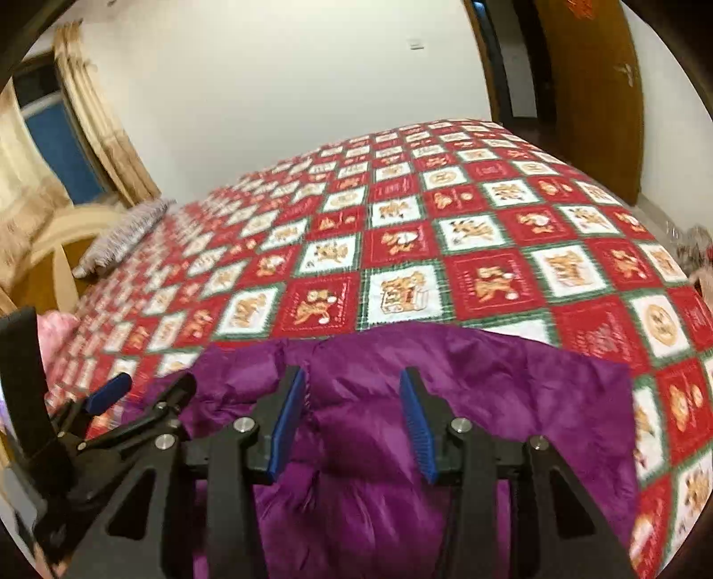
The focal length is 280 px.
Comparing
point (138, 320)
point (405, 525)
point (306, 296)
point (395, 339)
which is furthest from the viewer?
point (138, 320)

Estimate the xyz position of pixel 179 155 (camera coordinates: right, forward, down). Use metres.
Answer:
(-1.271, 1.540, -1.121)

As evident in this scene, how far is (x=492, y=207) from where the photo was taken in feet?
1.09

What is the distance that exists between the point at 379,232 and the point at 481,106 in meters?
1.85

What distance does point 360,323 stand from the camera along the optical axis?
263 mm

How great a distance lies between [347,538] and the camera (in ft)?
0.37

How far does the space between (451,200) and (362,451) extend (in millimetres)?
368

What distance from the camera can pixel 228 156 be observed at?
1.61 m

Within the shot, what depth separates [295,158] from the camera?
3.030 feet

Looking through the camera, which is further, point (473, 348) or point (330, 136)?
point (330, 136)

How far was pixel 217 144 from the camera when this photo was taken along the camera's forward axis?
154.3 cm

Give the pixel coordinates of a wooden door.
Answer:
(593, 89)

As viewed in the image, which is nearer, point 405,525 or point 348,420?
point 405,525

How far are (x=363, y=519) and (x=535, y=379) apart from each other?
0.458 ft

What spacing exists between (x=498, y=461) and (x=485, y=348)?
128 millimetres

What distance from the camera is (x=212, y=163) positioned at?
1.64 meters

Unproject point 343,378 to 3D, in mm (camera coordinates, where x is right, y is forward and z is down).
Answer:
(-3, 186, 52)

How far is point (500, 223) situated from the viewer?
30.3cm
